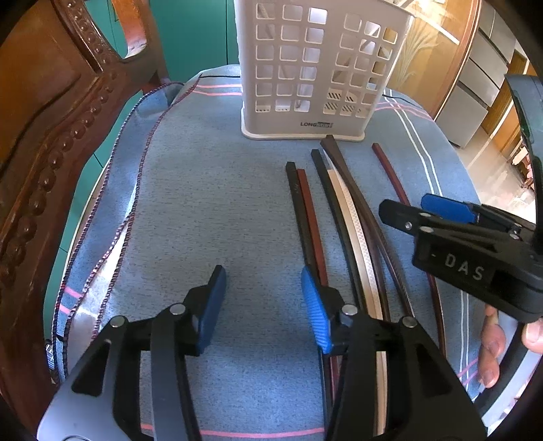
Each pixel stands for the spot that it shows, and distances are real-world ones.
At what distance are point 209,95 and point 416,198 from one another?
25.0cm

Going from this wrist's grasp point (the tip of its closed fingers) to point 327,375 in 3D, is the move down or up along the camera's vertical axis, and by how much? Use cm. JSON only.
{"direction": "down", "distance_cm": 5.6}

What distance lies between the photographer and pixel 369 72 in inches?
4.98

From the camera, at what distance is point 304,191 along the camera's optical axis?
0.157m

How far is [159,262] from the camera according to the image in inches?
4.74

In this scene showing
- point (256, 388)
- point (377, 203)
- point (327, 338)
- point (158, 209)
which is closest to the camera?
point (327, 338)

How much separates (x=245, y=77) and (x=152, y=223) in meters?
0.131

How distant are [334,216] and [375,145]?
4.26 inches

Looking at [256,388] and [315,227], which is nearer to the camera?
[256,388]

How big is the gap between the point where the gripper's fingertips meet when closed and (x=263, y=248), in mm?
17

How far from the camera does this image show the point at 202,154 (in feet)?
0.552

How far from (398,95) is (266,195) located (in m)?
0.294

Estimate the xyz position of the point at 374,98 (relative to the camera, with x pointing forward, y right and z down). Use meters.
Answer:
(0.151, 0.106, -0.114)

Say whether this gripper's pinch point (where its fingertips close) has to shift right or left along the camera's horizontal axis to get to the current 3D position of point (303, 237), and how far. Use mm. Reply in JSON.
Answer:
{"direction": "right", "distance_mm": 28}

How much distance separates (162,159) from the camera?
6.11 inches

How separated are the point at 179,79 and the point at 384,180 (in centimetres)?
134.7

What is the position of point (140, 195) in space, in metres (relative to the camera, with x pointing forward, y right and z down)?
(0.137, -0.090, -0.018)

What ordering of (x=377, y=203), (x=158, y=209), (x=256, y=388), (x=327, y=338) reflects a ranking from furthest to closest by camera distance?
(x=377, y=203) → (x=158, y=209) → (x=256, y=388) → (x=327, y=338)

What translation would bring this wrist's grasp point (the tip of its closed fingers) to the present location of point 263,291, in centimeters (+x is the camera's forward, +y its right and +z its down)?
(-1.0, 0.1, 0.8)

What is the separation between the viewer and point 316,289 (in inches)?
3.69

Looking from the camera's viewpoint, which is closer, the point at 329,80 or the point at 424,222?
the point at 424,222

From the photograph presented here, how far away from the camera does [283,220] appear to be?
0.146m

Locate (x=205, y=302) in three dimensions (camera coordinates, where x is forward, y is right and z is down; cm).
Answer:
(8.2, -2.4, 3.5)

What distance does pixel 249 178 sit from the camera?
0.164m

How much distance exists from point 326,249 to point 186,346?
0.108 m

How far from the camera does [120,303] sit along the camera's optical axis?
0.100 metres
